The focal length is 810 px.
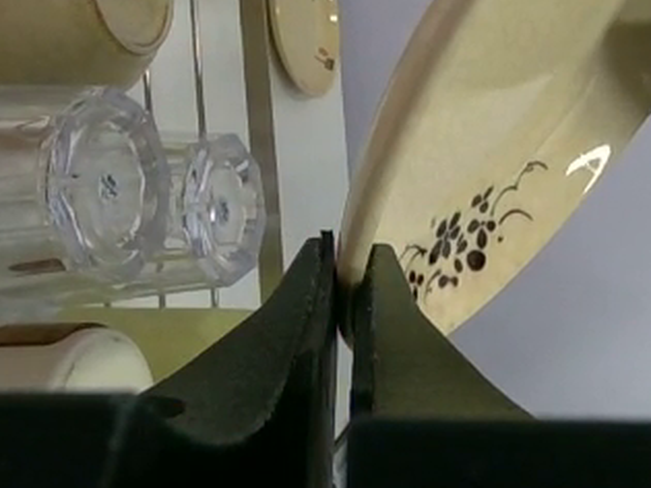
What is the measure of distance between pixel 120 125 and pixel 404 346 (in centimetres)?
21.2

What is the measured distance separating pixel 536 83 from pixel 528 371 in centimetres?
73.5

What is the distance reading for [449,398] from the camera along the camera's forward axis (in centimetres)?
7.9

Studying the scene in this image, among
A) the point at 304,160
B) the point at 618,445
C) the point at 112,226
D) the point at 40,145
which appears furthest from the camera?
the point at 304,160

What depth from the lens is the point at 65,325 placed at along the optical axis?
275 millimetres

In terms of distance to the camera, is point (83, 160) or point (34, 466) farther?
point (83, 160)

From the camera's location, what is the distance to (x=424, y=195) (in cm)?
16.8

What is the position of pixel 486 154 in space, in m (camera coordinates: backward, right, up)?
(-0.182, 0.037, 0.021)

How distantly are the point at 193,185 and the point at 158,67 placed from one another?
8.07 inches

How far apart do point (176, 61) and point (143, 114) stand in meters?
0.251

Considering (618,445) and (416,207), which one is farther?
(416,207)

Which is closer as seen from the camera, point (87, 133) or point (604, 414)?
point (87, 133)

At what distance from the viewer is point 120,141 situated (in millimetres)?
284

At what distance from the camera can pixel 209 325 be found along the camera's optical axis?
1.142ft

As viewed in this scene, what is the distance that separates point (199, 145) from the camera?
34.2 centimetres

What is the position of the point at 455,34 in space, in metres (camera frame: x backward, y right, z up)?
(-0.107, 0.018, 0.029)

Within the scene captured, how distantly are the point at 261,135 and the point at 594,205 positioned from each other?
516mm

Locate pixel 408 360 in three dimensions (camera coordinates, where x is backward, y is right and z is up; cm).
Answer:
(-9.0, 0.9, -1.3)

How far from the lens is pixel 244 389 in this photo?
8.3 centimetres

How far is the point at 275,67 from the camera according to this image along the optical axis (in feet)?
2.245

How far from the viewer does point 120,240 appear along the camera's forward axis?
285mm

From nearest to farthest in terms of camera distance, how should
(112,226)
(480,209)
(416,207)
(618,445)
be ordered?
(618,445)
(416,207)
(480,209)
(112,226)

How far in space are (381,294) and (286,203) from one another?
1.937ft
